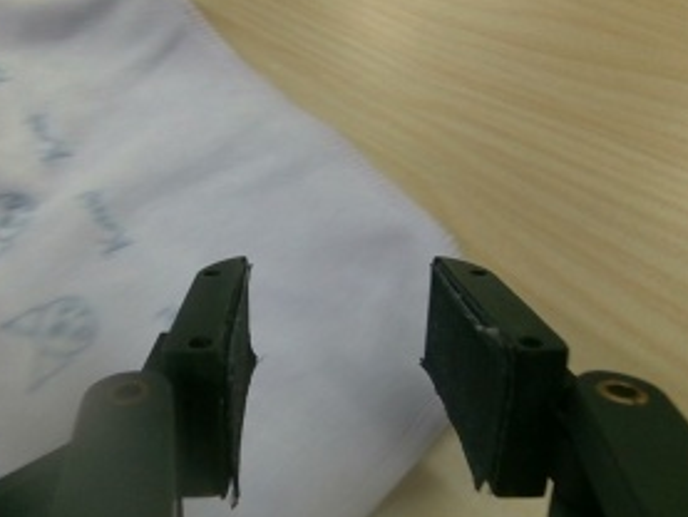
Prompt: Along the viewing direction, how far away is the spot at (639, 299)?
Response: 16.2 centimeters

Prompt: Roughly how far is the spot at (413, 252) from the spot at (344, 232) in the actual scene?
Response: 2.3 centimeters

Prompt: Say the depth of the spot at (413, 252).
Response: 17.1 centimeters

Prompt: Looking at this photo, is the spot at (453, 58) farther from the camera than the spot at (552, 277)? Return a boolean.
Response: true

